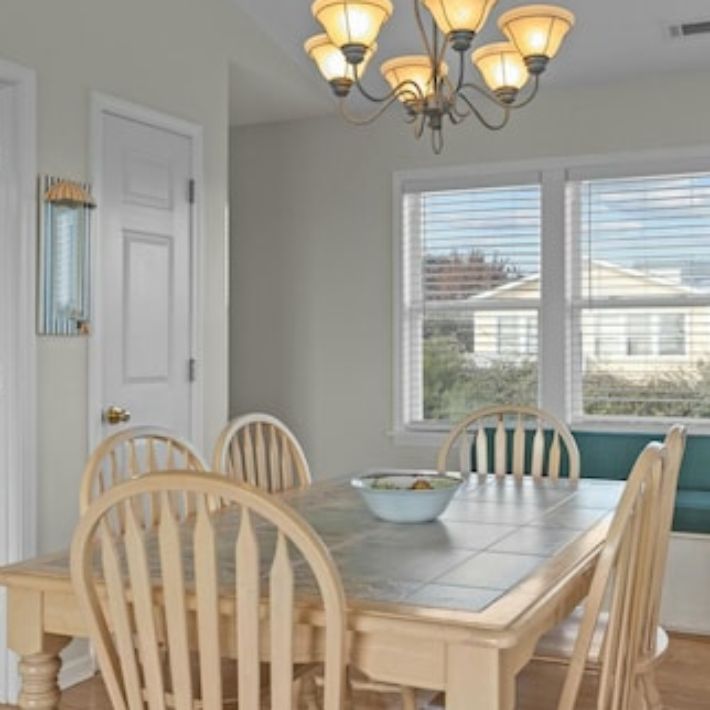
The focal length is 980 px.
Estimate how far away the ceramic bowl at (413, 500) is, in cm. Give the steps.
Opposite edges: (351, 483), (461, 483)
Actual span ≈ 27.9 cm
Apparent span = 461 − 351 = 110 px
Distance = focal length × actual span / apparent span = 980 × 27.9 / 110 = 248.6 cm
